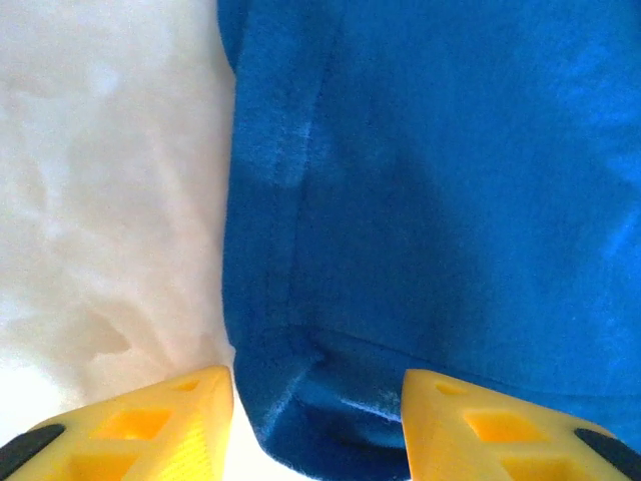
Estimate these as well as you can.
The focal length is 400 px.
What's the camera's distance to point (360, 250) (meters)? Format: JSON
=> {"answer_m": 0.106}
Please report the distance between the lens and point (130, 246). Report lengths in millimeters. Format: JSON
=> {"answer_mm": 89}
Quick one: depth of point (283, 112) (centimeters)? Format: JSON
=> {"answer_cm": 9.4}
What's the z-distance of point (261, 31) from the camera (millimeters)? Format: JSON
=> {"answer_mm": 89}
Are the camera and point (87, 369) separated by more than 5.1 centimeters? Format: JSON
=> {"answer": true}
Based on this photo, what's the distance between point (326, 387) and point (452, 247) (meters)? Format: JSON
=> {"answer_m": 0.052}
